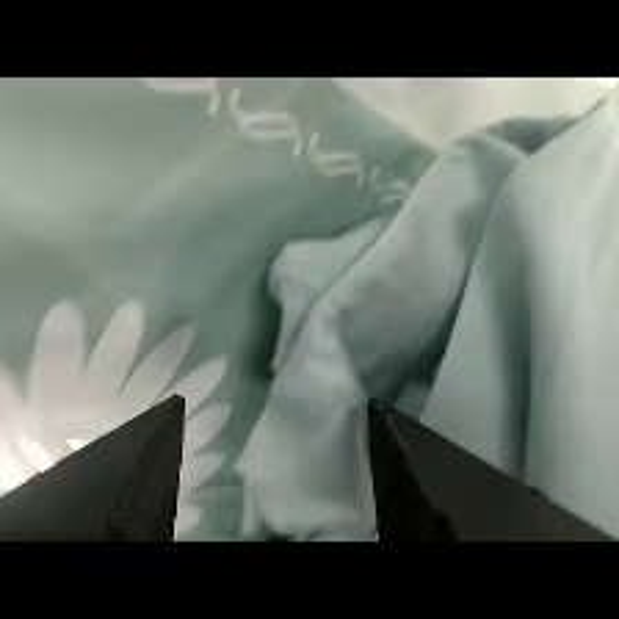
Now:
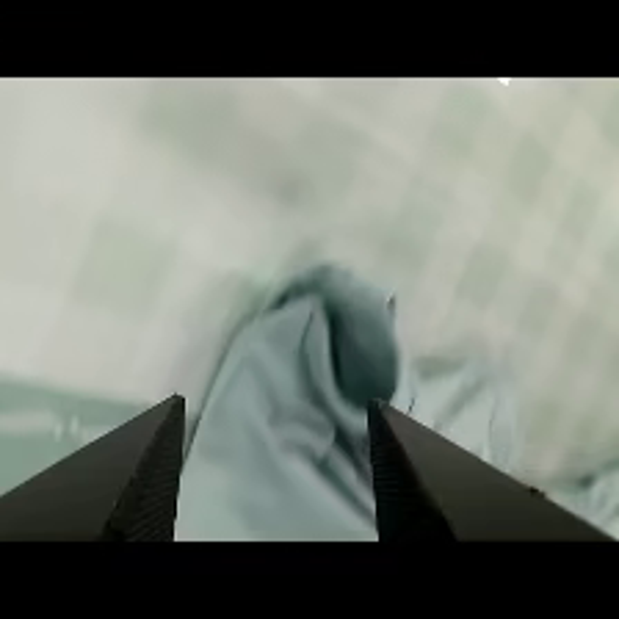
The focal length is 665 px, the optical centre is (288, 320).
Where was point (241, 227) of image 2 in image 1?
out of view
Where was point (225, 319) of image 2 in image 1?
out of view
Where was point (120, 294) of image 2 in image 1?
out of view
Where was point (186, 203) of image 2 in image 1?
out of view
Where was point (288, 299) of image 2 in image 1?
out of view
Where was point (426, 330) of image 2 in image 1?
out of view
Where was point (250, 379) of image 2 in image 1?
out of view
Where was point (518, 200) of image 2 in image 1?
out of view
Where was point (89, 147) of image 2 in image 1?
out of view
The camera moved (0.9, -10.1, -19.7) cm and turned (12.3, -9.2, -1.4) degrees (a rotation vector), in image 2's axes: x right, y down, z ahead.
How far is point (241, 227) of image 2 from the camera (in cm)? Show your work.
In image 1: out of view, so can't triangulate
Depth by eye ≈ 30.7 cm
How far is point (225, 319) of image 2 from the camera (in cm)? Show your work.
In image 1: out of view, so can't triangulate
Depth by eye ≈ 31.7 cm
